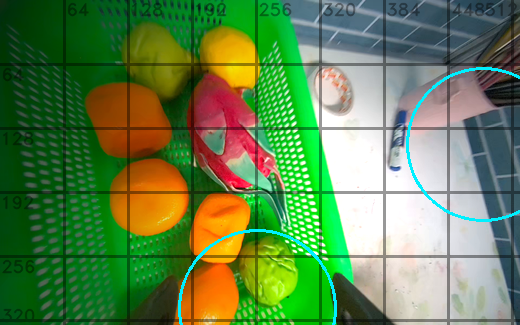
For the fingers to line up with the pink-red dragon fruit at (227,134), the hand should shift 0.023 meters left.
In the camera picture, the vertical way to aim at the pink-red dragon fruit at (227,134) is up.
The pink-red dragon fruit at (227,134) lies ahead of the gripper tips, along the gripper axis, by 0.116 meters.
